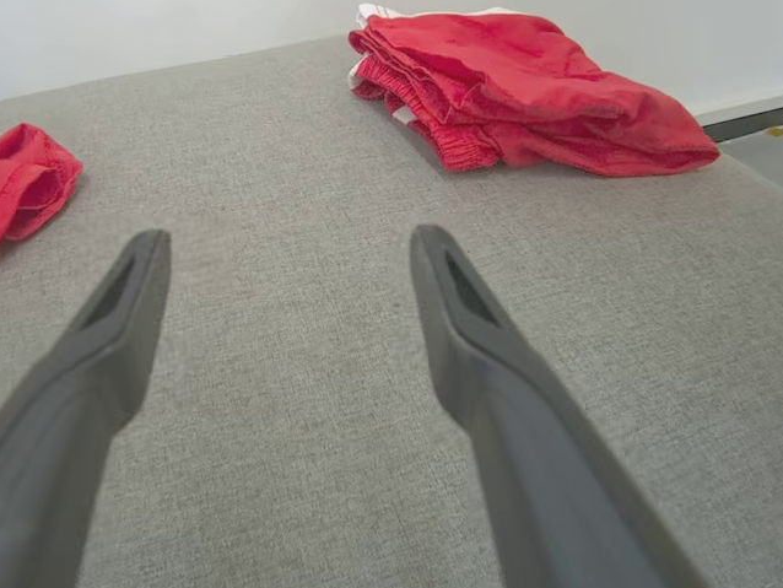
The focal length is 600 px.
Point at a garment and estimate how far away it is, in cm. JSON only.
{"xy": [482, 77], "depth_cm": 28.6}
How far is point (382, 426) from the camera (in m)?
0.210
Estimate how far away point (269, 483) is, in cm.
19.6
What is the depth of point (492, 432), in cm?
7.5
